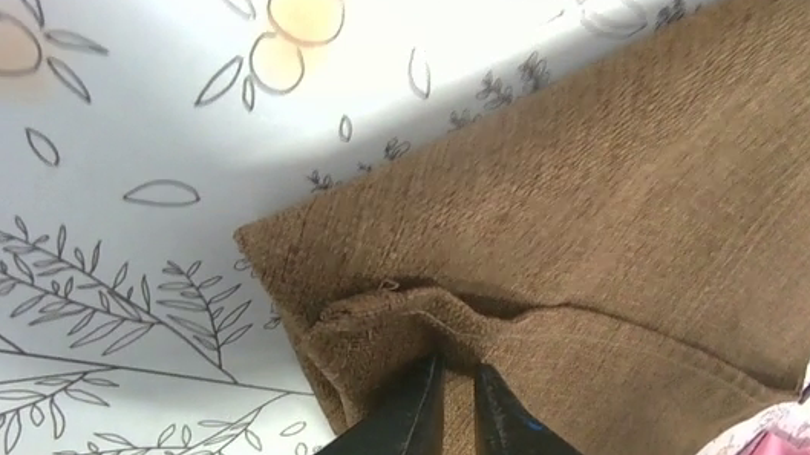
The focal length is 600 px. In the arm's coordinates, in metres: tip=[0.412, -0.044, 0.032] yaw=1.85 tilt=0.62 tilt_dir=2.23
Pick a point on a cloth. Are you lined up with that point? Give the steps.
Cloth: pixel (643, 241)
Going straight down, the gripper lands at: (457, 373)
Error right in the picture ≈ 0.066 m
Error up in the picture ≈ 0.015 m
Picture right, in the arm's axes = (cos(yaw), sin(yaw)) = (cos(1.85), sin(1.85)) = (-0.276, 0.961)
Picture up, in the arm's axes = (-sin(yaw), cos(yaw)) = (-0.961, -0.276)
Move = error right * picture right + error up * picture up = 0.066 * (-0.276, 0.961) + 0.015 * (-0.961, -0.276) = (-0.033, 0.059) m
New position = tip + move = (0.412, -0.044) + (-0.033, 0.059) = (0.379, 0.015) m
Length of the move = sqrt((-0.033)^2 + 0.059^2) = 0.068 m
Lined up (within 0.02 m)? 0.068 >= 0.02, so no
